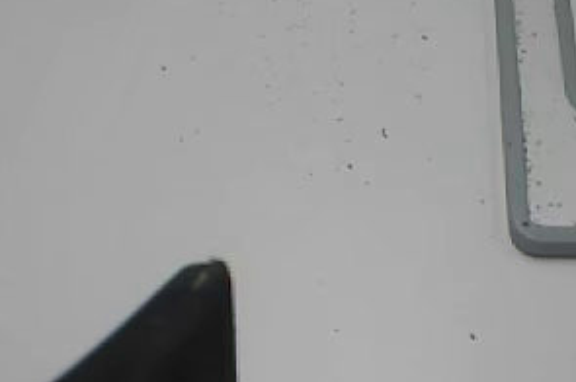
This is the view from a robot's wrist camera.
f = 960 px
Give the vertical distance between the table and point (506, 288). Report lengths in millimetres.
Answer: 0 millimeters.
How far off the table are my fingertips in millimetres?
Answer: 222 millimeters.
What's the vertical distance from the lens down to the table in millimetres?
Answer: 336 millimeters.
